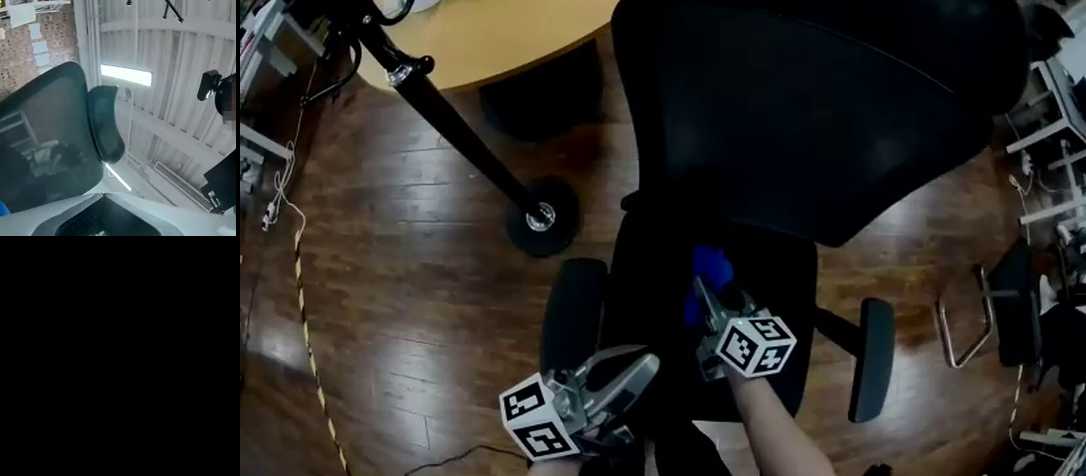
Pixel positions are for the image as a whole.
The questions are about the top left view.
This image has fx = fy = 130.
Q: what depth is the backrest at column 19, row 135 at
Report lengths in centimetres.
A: 24.4 centimetres
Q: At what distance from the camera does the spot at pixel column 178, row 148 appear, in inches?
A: 84.7 inches
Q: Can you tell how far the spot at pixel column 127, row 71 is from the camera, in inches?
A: 73.1 inches
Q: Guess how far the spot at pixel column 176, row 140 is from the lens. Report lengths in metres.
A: 2.153 metres
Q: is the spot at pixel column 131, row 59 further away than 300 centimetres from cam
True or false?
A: False
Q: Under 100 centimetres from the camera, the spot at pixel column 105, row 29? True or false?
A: False
